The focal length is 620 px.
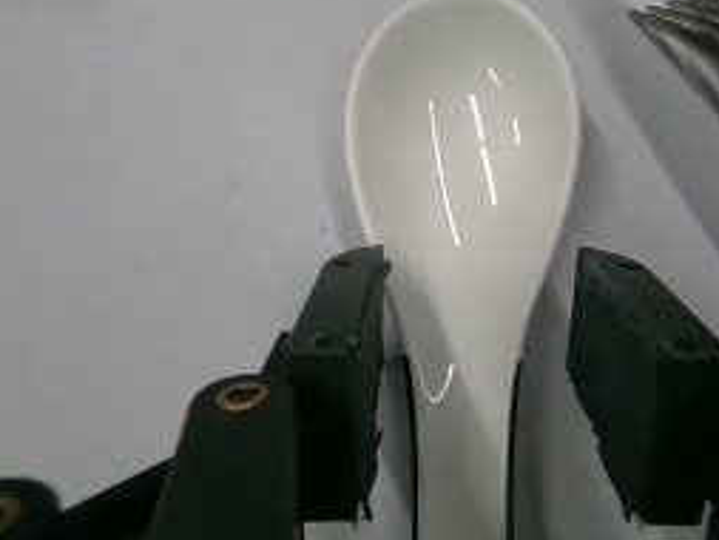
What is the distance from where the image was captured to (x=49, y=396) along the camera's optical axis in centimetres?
11.8

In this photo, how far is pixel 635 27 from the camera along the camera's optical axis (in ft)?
0.42

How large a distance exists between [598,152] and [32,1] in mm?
139

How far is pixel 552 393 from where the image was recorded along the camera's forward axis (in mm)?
104

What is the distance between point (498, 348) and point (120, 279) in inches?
2.94

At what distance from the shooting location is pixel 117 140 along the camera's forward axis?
5.39 inches

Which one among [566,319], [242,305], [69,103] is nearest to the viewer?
[566,319]

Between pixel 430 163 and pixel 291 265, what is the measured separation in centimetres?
3.4

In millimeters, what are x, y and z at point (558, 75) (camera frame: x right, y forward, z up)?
(34, 102, 33)

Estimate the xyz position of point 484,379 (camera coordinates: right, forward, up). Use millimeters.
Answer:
(21, 104, -18)

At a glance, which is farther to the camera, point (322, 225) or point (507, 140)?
point (322, 225)

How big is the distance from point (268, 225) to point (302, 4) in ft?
0.19

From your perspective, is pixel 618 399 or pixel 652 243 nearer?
pixel 618 399

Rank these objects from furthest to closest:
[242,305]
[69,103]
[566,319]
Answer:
1. [69,103]
2. [242,305]
3. [566,319]

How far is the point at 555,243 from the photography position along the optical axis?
9.3cm

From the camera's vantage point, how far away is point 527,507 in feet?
0.32

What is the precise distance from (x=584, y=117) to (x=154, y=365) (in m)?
0.10

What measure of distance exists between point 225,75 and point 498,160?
0.231ft

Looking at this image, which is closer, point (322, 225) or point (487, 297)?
point (487, 297)

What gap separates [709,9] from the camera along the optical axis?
125 millimetres

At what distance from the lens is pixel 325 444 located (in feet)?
0.23

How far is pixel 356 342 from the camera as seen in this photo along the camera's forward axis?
0.232 ft

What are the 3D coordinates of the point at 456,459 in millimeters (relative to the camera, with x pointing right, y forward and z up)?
(16, 102, -31)
